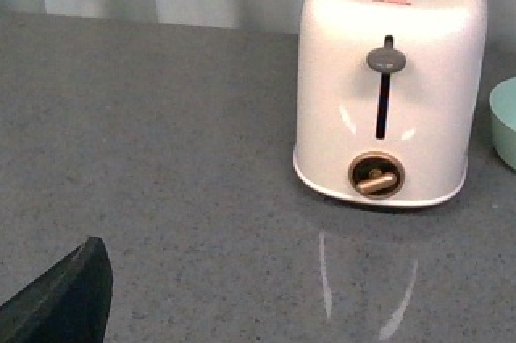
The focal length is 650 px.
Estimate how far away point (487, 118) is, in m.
0.610
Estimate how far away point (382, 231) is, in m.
0.468
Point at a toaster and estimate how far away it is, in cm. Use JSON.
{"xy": [389, 52], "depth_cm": 39.0}
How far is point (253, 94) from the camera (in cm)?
64.5
